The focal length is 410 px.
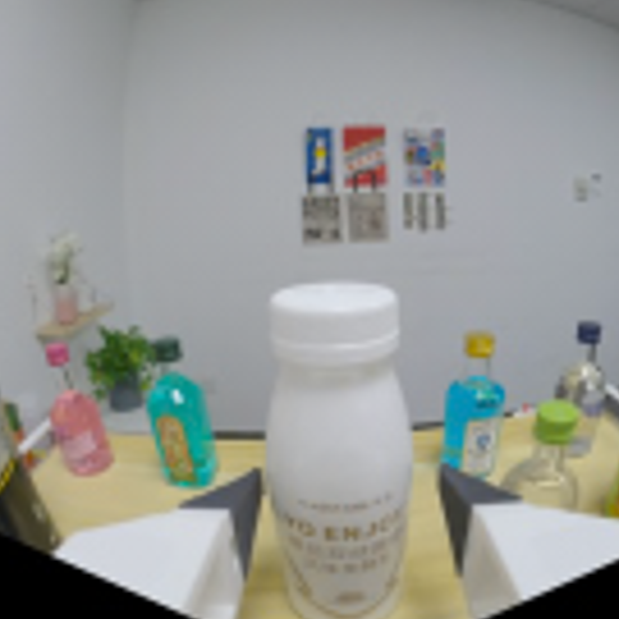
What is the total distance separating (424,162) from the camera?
181.8 centimetres

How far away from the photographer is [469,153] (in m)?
1.799

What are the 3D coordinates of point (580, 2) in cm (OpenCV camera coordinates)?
(158.3, -181.8, 139.1)

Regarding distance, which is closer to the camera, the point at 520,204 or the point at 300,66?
the point at 300,66

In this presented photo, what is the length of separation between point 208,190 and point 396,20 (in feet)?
4.332

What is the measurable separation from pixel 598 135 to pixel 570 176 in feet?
1.222

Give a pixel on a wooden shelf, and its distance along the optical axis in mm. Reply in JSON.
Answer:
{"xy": [126, 497], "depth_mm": 231}

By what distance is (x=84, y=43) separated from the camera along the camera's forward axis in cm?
125.5

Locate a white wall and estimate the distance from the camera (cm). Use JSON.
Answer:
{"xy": [217, 135], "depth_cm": 180.6}

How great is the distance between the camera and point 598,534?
0.198ft

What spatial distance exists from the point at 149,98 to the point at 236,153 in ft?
1.942

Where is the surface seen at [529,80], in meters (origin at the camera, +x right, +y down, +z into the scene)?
(1.190, -1.247, 1.682)

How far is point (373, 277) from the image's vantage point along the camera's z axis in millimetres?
1958

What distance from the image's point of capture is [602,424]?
0.266 meters

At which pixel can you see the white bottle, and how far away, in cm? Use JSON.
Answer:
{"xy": [337, 451], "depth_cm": 11.1}

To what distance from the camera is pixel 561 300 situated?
6.469 feet

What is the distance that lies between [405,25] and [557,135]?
40.47 inches

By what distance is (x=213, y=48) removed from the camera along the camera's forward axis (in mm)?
1692

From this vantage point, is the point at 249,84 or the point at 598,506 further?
the point at 249,84

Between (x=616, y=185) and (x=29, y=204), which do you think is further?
(x=616, y=185)
